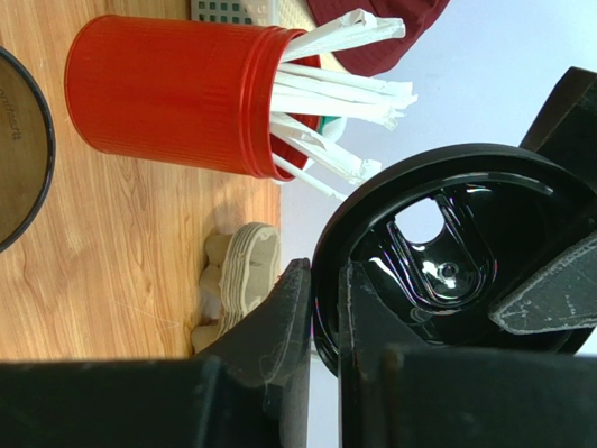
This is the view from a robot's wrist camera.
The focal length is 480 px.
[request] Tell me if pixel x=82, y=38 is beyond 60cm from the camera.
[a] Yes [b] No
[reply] b
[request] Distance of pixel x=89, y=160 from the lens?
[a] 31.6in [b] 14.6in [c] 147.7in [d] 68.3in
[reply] b
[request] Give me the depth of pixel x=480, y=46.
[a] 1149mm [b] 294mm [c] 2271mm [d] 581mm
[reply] d
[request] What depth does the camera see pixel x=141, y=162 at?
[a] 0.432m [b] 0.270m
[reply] a
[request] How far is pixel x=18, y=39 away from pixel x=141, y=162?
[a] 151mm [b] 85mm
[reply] a
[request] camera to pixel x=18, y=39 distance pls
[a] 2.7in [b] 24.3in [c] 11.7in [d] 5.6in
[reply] c
